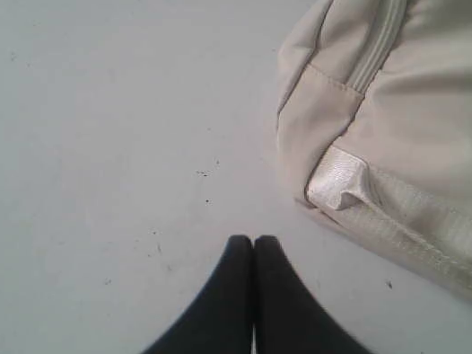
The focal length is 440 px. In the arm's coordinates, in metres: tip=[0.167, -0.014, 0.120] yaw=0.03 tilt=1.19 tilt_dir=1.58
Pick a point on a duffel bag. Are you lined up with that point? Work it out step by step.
Duffel bag: at (410, 107)
Going straight down, the gripper lands: below the picture
Offset right in the picture ≈ 0.096 m
Offset up in the picture ≈ 0.141 m
Picture right, in the arm's axes = (cos(yaw), sin(yaw)) = (cos(0.03), sin(0.03)) = (1.000, 0.030)
Picture up, in the arm's axes = (-sin(yaw), cos(yaw)) = (-0.030, 1.000)
Move = offset right × picture right + offset up × picture up = 0.096 × (1.000, 0.030) + 0.141 × (-0.030, 1.000) = (0.092, 0.144) m
Target = tip + move = (0.167, -0.014) + (0.092, 0.144) = (0.259, 0.130) m
Length of the move = √(0.092² + 0.144²) = 0.171 m
Lined up (within 0.02 m)? 0.171 ≥ 0.02, so no
